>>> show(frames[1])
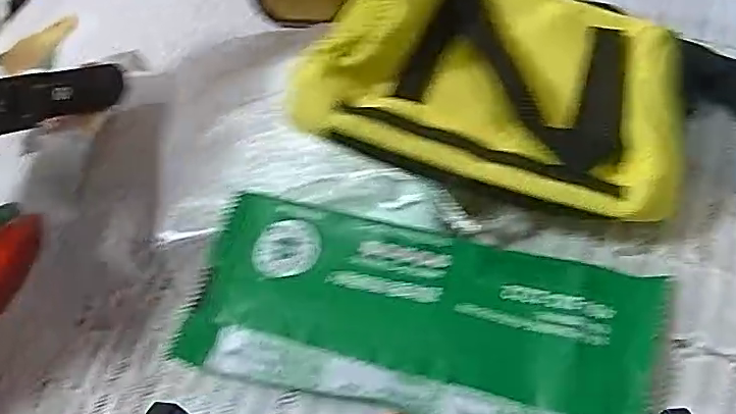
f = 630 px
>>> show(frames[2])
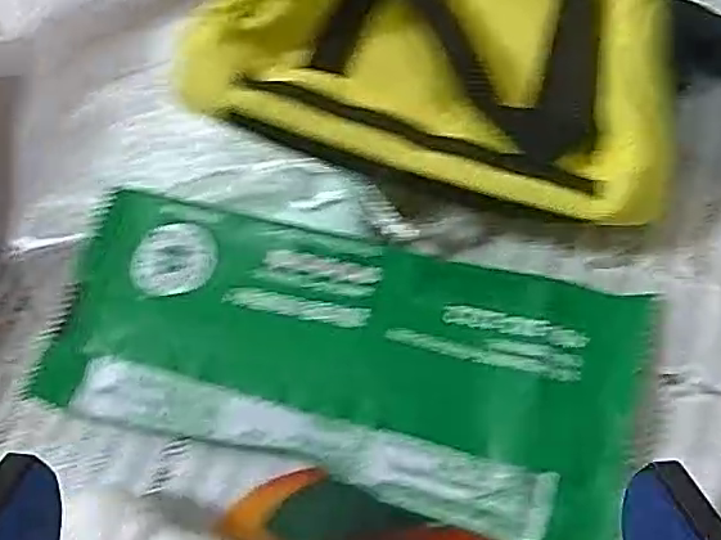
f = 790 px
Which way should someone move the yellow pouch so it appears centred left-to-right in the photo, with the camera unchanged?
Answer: Left.
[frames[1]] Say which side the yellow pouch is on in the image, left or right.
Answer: Right.
